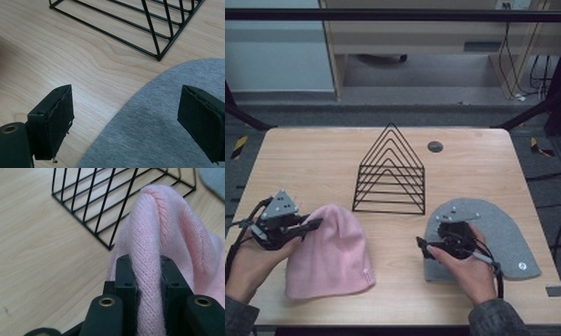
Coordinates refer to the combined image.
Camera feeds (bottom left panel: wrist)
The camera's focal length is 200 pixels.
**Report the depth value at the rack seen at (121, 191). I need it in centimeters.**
33.9cm

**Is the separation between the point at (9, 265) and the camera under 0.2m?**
no

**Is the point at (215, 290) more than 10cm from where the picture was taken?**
yes

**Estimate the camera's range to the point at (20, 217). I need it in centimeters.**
31.9cm

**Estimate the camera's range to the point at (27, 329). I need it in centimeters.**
21.4cm

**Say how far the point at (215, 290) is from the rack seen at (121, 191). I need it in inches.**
8.6in

